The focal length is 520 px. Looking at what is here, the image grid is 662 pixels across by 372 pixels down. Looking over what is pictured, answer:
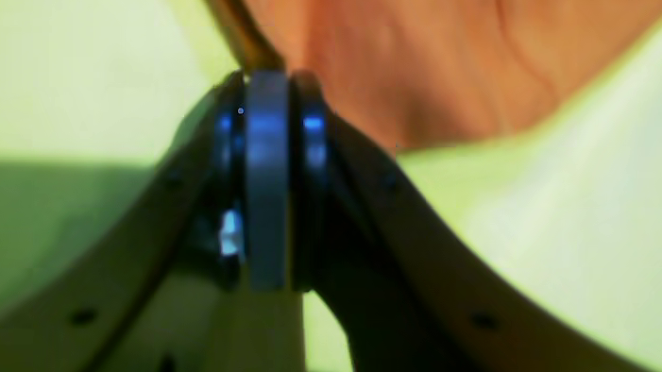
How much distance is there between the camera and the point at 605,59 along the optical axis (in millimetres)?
178

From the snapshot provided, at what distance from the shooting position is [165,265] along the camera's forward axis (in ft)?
0.219

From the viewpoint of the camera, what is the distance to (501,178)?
0.166 metres

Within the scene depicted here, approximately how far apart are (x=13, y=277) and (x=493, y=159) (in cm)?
13.0

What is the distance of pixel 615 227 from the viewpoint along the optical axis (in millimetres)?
205

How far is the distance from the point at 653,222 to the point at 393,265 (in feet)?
0.624

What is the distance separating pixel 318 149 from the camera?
0.092m

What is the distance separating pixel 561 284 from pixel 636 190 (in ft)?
0.166

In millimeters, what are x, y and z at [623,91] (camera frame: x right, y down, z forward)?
(103, -35, 192)

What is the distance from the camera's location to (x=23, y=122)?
9.2 centimetres

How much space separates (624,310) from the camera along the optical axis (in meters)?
0.219

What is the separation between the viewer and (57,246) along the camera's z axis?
0.100m

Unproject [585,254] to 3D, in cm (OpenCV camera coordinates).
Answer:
(8.9, 2.3, 19.7)

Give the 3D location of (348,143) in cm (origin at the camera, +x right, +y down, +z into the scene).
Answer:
(0.3, -0.8, 9.5)

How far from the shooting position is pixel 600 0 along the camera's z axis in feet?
0.568

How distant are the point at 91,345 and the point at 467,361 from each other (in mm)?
39

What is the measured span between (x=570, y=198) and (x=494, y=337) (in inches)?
5.58
